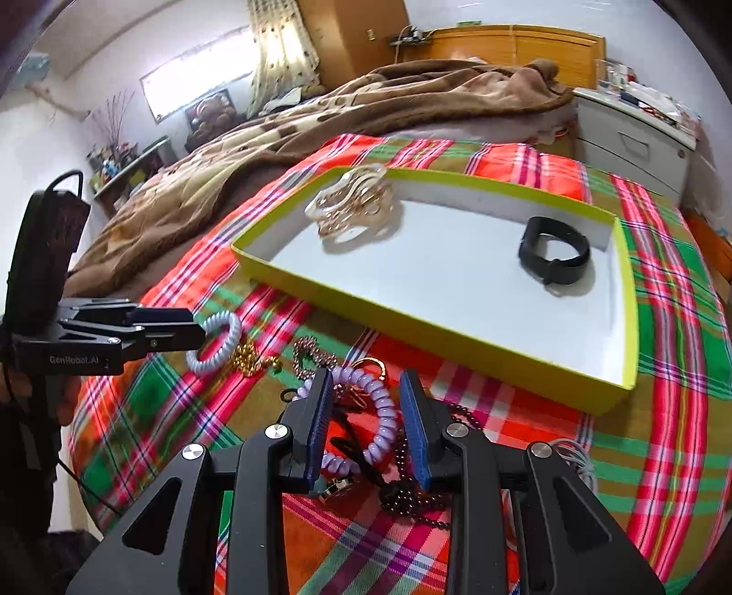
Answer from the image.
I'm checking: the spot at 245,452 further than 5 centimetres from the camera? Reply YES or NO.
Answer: YES
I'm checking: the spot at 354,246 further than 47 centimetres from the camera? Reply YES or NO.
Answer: NO
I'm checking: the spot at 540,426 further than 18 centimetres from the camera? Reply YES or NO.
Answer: NO
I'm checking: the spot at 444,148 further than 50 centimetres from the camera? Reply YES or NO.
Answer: NO
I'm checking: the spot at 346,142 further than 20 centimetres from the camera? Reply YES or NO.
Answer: YES
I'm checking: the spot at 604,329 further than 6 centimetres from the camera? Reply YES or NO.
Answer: YES
